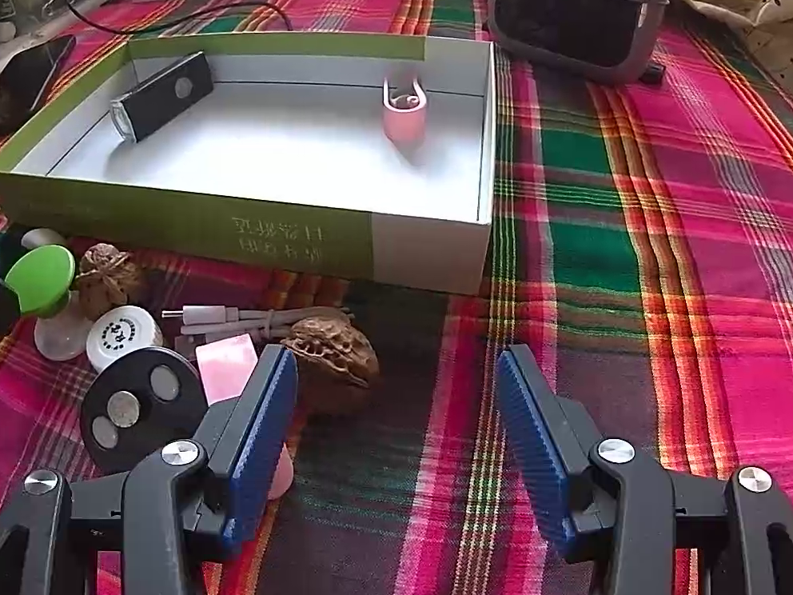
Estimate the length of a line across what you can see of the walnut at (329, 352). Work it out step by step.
True size ≈ 3.0 cm
Edge pixels: (319, 317), (348, 413)
Size in pixels = sqrt((348 - 319)^2 + (413 - 317)^2) = 100 px
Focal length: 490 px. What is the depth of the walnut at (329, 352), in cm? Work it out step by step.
Depth = focal length * true size / size in pixels = 490 * 3.0 / 100 = 14.7 cm
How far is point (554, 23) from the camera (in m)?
0.28
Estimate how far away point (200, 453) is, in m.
0.07
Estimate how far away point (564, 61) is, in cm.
29.3
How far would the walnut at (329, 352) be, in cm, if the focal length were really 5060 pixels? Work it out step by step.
Depth = focal length * true size / size in pixels = 5060 * 3.0 / 100 = 151.8 cm
